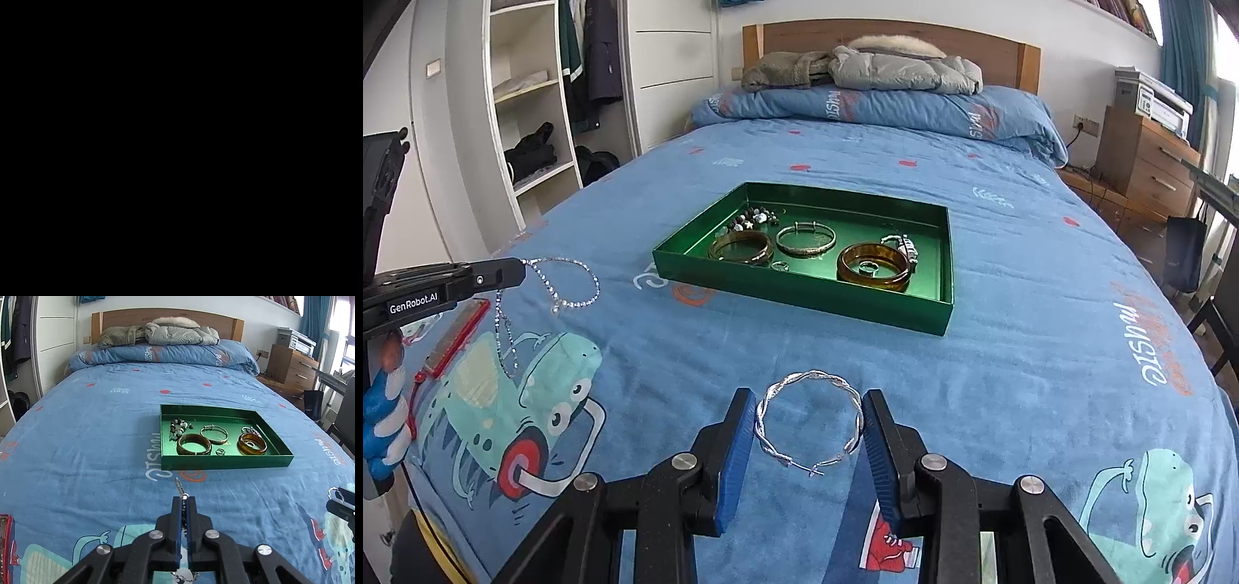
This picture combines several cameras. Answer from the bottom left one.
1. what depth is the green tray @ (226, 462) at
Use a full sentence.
The depth of the green tray @ (226, 462) is 308 millimetres.
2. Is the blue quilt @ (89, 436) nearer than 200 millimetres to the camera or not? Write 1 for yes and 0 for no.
0
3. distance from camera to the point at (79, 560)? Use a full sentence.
The point at (79, 560) has a depth from the camera of 160 millimetres.
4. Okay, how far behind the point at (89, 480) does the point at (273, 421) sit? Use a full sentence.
Along the viewing axis, the point at (273, 421) lies beyond the point at (89, 480) by 268 millimetres.
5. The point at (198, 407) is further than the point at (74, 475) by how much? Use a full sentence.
The extra depth of the point at (198, 407) over the point at (74, 475) is 197 millimetres.
